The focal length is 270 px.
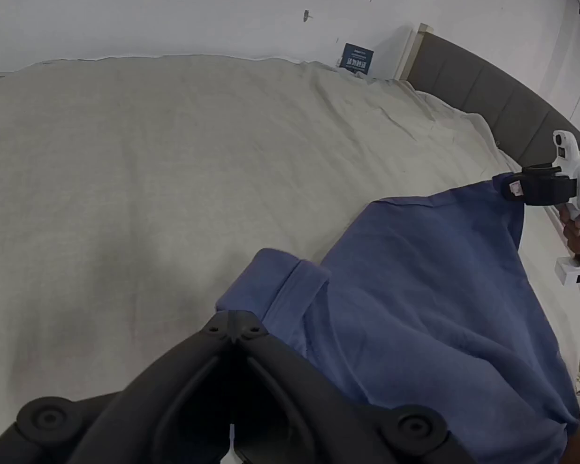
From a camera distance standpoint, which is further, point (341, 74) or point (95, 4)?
point (341, 74)

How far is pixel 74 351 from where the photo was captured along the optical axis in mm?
119

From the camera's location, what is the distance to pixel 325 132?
1.372 ft

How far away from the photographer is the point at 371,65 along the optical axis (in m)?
1.011

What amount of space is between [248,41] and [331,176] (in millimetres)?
667

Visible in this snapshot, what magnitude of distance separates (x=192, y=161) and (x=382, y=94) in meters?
0.730

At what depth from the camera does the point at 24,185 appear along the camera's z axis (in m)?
0.167

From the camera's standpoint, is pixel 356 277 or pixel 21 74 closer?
pixel 356 277

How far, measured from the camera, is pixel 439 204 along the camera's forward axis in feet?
1.211

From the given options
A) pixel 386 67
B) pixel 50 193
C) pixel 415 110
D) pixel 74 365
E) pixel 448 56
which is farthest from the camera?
pixel 386 67

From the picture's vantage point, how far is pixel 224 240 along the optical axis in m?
0.217

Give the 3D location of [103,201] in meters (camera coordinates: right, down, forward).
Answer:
(-0.166, -0.024, 0.196)

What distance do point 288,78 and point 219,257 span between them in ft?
1.823

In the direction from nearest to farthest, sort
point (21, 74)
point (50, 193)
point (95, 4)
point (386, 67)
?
point (50, 193), point (21, 74), point (95, 4), point (386, 67)

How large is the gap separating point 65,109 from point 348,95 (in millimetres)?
637

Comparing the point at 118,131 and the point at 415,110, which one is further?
the point at 415,110

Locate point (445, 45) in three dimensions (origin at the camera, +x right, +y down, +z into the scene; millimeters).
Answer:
(708, -743, 833)

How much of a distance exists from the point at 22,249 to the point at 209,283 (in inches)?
6.27

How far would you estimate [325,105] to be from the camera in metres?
0.513

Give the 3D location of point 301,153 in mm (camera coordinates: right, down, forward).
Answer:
(17, -105, 349)

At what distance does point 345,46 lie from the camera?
0.883m

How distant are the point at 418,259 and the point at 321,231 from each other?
11.8 centimetres

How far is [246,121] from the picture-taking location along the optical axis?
1.214 feet
